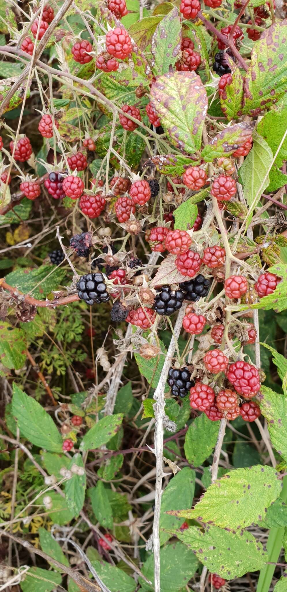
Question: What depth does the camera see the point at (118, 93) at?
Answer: 0.334 metres

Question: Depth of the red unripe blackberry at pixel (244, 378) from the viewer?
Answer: 0.273 metres

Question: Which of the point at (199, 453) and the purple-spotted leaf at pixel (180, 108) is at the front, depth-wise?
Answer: the purple-spotted leaf at pixel (180, 108)

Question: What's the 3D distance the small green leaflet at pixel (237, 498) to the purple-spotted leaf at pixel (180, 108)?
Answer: 0.197 metres

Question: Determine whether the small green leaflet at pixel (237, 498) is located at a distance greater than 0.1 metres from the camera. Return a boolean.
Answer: true

